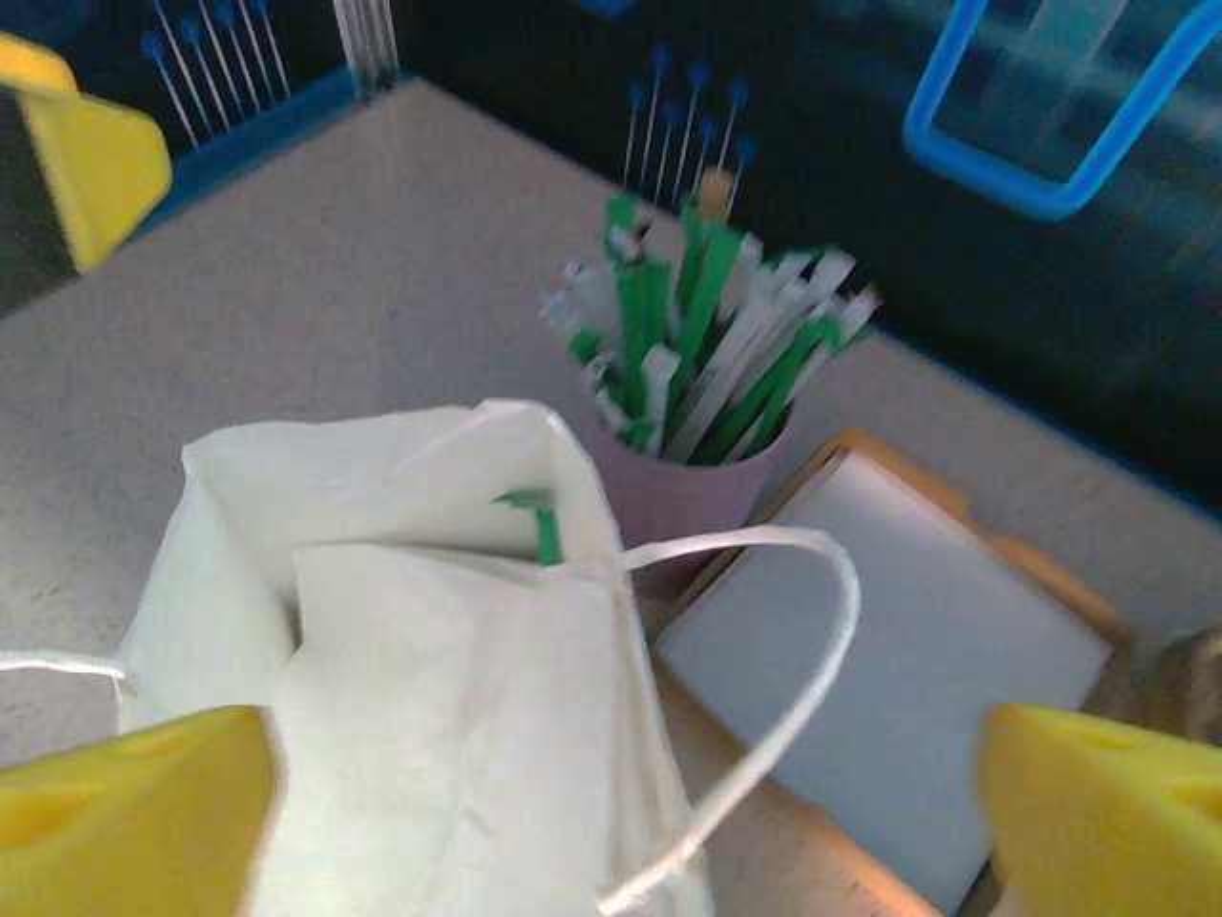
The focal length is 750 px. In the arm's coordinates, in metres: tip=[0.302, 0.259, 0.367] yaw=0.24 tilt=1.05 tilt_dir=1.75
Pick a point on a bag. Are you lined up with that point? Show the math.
Bag: pixel (455, 686)
Where the gripper would land if lowered vertically: (560, 910)
Gap right in the picture ~ -0.048 m
Gap up in the picture ~ 0.069 m
Picture right, in the arm's axes = (cos(yaw), sin(yaw)) = (cos(0.24), sin(0.24)) = (0.971, 0.238)
Picture up, in the arm's axes = (-sin(yaw), cos(yaw)) = (-0.238, 0.971)
Move = gap right * picture right + gap up * picture up = -0.048 * (0.971, 0.238) + 0.069 * (-0.238, 0.971) = (-0.063, 0.056) m
Target = tip + move = (0.302, 0.259) + (-0.063, 0.056) = (0.239, 0.315) m
Distance to move = sqrt((-0.063)**2 + 0.056**2) = 0.084 m
Lined up (within 0.02 m)? 0.084 >= 0.02, so no
